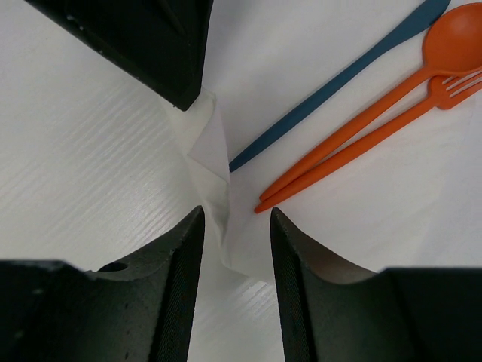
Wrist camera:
Query: After applying np.flipud to the image, which would appear higher, the spoon at pixel x=453, y=49 or the slim blue plastic utensil at pixel x=261, y=143?
Result: the slim blue plastic utensil
Query: Sweeping the spoon at pixel x=453, y=49 farther from the slim blue plastic utensil at pixel x=261, y=143: fingers go on which side of the spoon at pixel x=453, y=49, left or right, in the camera view?
Result: left
Query: After a quarter turn counterclockwise, is the slim blue plastic utensil at pixel x=261, y=143 below or above the spoon at pixel x=453, y=49?
Result: below
